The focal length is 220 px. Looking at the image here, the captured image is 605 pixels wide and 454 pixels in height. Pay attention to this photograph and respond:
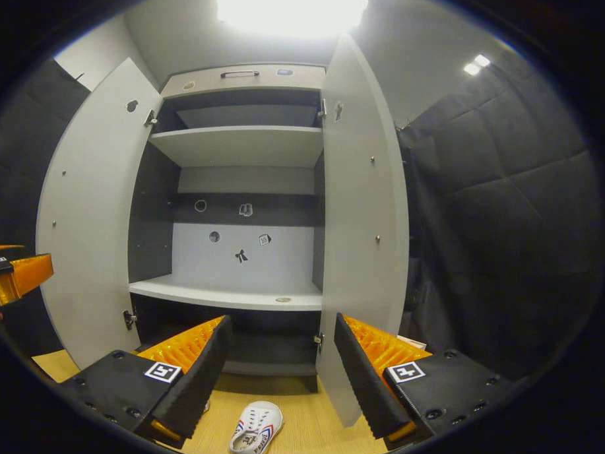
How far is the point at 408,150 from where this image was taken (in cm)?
114.5

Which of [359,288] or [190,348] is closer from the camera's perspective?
[190,348]

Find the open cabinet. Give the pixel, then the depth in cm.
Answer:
[238, 145], 52.7 cm

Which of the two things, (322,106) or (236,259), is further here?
(236,259)

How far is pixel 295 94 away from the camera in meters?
0.481

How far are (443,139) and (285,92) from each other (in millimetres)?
853

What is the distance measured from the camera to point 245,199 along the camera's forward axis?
26.66 inches

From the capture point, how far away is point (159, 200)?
527mm

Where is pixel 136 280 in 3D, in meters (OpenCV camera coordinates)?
(-0.420, 0.155, 0.401)

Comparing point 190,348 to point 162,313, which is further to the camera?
point 162,313

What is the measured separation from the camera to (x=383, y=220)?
19.4 centimetres

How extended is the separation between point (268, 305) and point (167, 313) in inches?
15.99

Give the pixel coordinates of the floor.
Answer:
(310, 409)

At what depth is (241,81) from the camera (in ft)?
1.430

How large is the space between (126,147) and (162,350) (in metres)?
0.494

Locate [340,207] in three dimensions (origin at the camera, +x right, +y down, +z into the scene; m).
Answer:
(0.061, -0.035, 0.331)

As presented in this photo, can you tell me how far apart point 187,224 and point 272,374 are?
0.581 m

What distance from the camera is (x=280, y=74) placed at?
45.8cm

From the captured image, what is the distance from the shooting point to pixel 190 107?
48.5 centimetres
